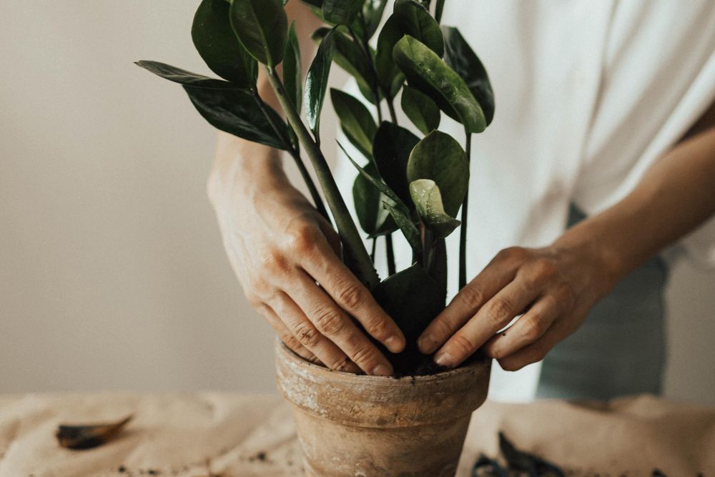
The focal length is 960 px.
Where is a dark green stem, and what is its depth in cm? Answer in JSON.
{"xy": [330, 190], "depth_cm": 61.5}
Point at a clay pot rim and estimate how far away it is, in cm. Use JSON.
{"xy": [372, 378], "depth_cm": 58.5}
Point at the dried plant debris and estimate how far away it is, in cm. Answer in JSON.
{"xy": [89, 434], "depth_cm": 75.9}
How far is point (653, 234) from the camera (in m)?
0.777
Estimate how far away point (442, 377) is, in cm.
59.0
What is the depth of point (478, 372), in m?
0.610
